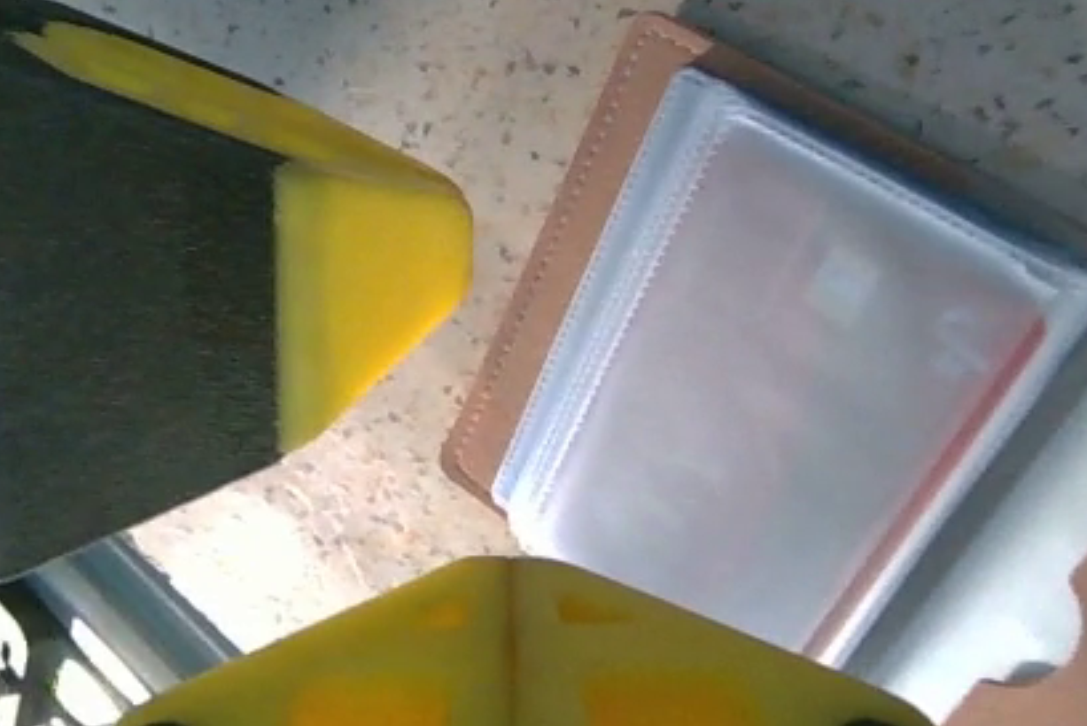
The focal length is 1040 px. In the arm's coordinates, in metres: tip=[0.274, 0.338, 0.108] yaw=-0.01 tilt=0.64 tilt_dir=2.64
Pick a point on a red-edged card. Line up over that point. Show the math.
Red-edged card: pixel (814, 376)
Going straight down, the gripper lands at: (801, 371)
Gap right in the image ≈ 0.002 m
Gap up in the image ≈ 0.000 m
Image right, in the arm's axes = (cos(yaw), sin(yaw)) = (cos(-0.01), sin(-0.01)) = (1.000, -0.010)
Image up, in the arm's axes = (-sin(yaw), cos(yaw)) = (0.010, 1.000)
Move = gap right × image right + gap up × image up = 0.002 × (1.000, -0.010) + 0.000 × (0.010, 1.000) = (0.002, 0.000) m
New position = tip + move = (0.274, 0.338) + (0.002, 0.000) = (0.276, 0.338) m
Length of the move = √(0.002² + 0.000²) = 0.002 m
Already lined up (within 0.02 m)? 0.002 < 0.02, so yes
